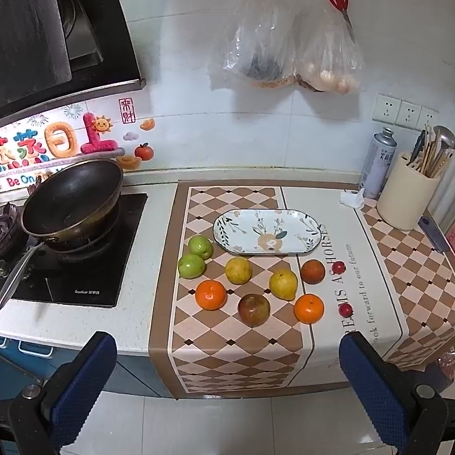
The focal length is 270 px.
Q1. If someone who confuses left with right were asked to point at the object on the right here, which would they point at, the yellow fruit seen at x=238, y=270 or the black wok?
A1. the black wok

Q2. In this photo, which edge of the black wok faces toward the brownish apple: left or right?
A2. right

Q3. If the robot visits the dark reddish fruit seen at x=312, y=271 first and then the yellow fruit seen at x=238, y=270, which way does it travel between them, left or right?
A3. left

